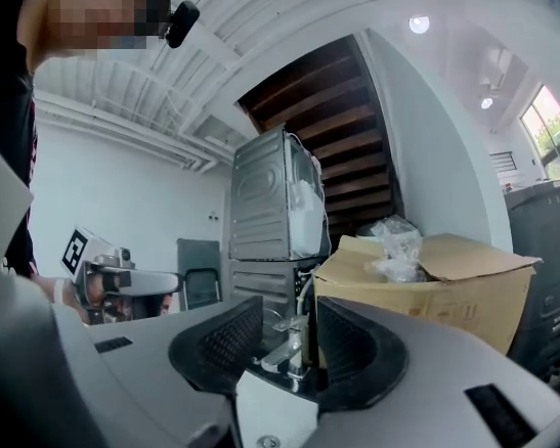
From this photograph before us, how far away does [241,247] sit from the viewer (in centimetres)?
97.0

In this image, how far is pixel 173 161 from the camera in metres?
2.01

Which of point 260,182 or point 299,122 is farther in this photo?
point 299,122

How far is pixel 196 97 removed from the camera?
1390 millimetres

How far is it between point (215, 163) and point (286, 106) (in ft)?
4.44

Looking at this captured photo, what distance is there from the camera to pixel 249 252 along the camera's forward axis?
92.4 centimetres

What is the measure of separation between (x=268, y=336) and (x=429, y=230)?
1.36 m

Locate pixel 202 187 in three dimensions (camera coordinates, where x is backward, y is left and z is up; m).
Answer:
(-2.430, 1.308, 0.598)

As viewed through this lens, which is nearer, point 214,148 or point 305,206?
point 305,206

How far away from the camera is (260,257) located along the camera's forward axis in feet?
2.85

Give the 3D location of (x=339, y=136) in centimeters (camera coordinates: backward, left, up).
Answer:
(-153.4, -66.6, 100.2)

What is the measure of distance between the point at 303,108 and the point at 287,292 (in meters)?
1.66

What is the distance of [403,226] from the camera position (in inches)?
15.20

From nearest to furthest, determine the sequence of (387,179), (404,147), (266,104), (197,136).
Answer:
(404,147)
(266,104)
(387,179)
(197,136)

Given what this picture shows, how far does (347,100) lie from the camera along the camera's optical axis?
1.19 metres

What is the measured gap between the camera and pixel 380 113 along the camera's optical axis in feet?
3.73

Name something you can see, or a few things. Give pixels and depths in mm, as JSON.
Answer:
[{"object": "faucet", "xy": [282, 350], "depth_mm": 338}]

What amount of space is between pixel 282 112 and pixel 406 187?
170.6 cm
